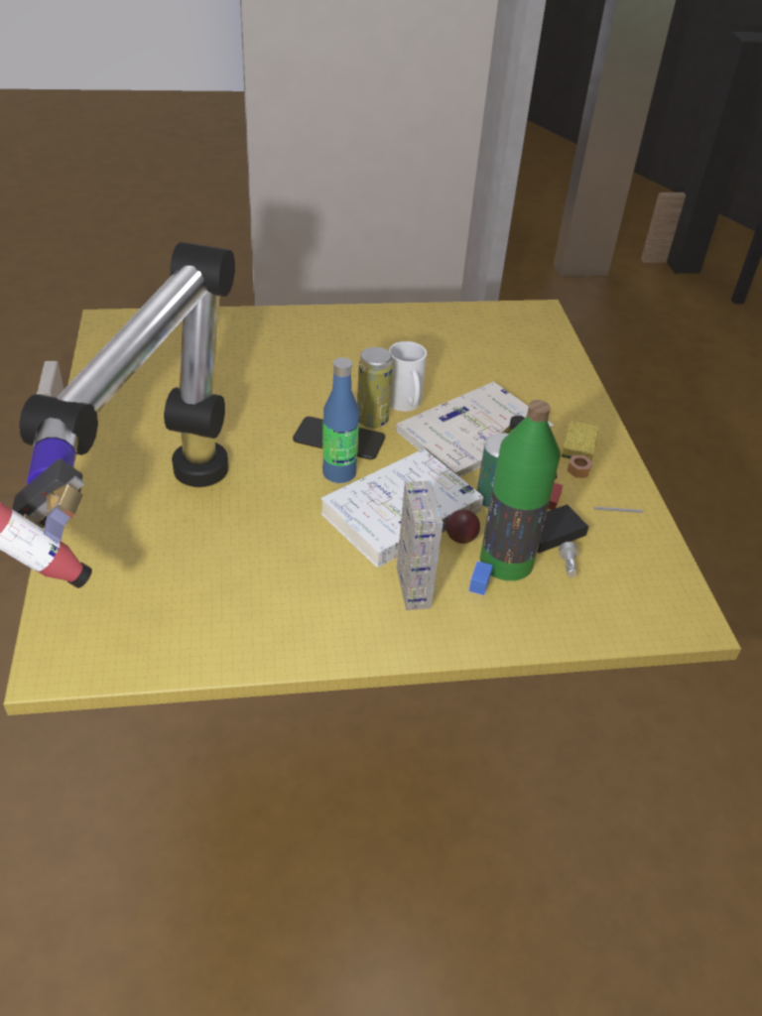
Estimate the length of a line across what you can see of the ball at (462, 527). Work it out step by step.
Physical size ≈ 5.4 cm
Endpoints: (462, 509), (462, 543)
Apparent size = 543 - 509 = 34 px
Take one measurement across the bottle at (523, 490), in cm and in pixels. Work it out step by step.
Physical size ≈ 8.4 cm
Endpoints: (493, 484), (549, 495)
Apparent size = √((549 - 493)² + (495 - 484)²) = 57 px
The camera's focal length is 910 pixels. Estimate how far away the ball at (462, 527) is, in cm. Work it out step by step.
Distance = focal length · physical size / apparent size = 910 · 5.4 / 34 = 144.5 cm
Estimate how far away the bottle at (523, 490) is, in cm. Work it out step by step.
Distance = focal length · physical size / apparent size = 910 · 8.4 / 57 = 134.1 cm
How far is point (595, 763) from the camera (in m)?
2.189
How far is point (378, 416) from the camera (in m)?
1.691
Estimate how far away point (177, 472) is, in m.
1.560
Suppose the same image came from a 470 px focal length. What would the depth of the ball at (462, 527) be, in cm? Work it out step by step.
Distance = focal length · physical size / apparent size = 470 · 5.4 / 34 = 74.6 cm
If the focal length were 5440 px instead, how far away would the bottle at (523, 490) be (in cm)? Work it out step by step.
Distance = focal length · physical size / apparent size = 5440 · 8.4 / 57 = 801.7 cm
